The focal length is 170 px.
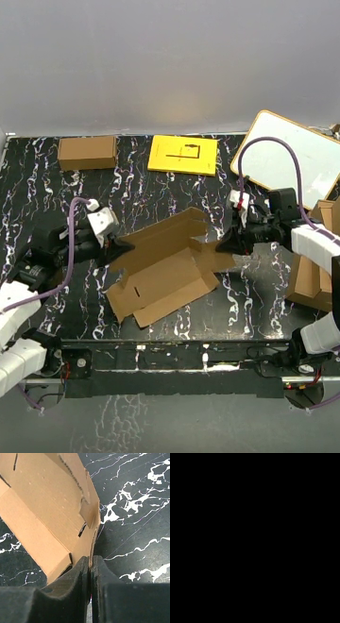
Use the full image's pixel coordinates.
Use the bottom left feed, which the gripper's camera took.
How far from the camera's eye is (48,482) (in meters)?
0.24

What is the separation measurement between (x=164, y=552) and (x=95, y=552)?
0.09 m

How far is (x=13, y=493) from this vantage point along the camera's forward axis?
0.30 meters

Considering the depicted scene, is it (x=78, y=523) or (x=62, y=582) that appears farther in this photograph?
(x=78, y=523)

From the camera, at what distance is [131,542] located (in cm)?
21.8

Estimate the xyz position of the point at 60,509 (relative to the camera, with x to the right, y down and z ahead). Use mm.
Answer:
(-34, -40, 235)

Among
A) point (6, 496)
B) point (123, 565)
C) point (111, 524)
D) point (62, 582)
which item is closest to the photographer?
point (62, 582)

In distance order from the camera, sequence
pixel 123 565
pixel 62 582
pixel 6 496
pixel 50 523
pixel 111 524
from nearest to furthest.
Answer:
pixel 62 582 → pixel 123 565 → pixel 111 524 → pixel 50 523 → pixel 6 496

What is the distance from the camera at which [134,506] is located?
230 mm

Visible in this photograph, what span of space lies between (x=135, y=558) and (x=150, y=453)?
6.31 inches

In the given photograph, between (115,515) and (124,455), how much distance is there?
0.329 ft

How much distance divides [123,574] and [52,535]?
0.394 ft

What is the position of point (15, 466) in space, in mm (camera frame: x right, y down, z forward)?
(-114, -117, 285)

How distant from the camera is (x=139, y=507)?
8.92 inches

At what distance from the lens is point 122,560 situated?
0.707 ft

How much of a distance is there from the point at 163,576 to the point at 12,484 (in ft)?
0.93

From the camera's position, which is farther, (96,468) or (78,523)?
(96,468)

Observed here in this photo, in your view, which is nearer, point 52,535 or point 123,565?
point 123,565

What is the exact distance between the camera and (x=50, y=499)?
0.24m

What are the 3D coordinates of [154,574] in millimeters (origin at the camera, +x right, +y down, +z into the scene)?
(87, 45, 198)

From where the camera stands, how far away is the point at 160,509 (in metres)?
0.22

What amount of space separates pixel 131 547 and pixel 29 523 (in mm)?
163

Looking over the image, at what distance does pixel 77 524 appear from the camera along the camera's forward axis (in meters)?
0.22
